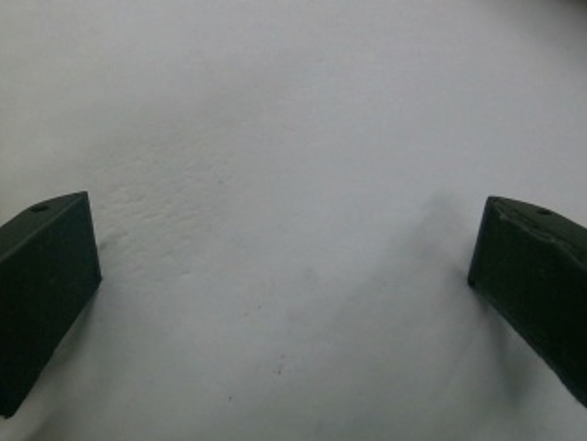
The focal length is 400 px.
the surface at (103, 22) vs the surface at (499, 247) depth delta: 5cm.
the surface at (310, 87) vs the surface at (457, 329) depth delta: 3cm.
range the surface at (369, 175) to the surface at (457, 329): 5cm.
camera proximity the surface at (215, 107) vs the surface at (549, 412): The surface at (549, 412).
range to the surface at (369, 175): 12cm.
